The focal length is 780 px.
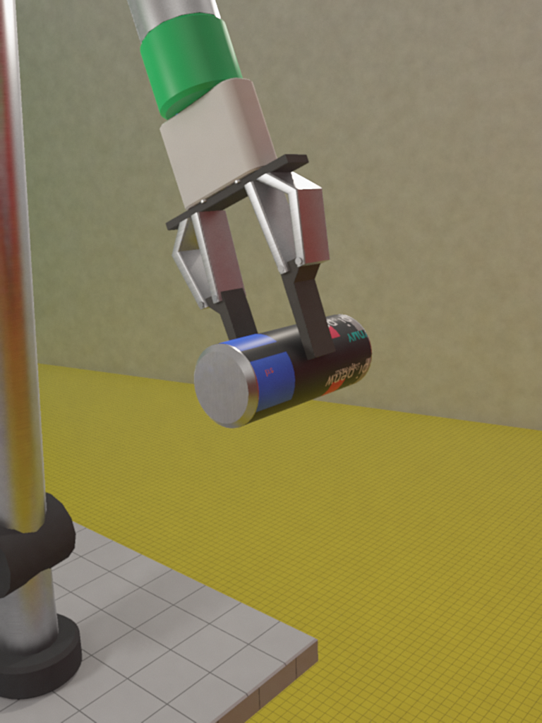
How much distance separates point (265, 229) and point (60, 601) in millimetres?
578

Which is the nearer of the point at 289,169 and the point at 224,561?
the point at 289,169

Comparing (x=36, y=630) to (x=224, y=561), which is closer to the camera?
(x=36, y=630)

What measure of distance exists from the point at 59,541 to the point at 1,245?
0.284 metres

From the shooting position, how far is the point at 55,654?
743 mm

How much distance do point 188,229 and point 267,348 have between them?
12.0 cm

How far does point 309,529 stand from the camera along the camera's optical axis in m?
2.841

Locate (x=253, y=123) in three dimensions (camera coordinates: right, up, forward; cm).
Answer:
(-1.2, 15.2, 50.1)

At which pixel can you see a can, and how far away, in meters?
(276,371), 0.478 meters

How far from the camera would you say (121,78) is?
4.216 m

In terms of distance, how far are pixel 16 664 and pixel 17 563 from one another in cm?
10.9

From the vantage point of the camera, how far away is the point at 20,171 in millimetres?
627

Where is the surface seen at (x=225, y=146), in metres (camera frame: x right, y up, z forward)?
(-0.029, 0.139, 0.507)

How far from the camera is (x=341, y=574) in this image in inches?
100.21

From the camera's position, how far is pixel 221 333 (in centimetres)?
436.1

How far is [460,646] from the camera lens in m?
2.177

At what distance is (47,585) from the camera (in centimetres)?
74.3
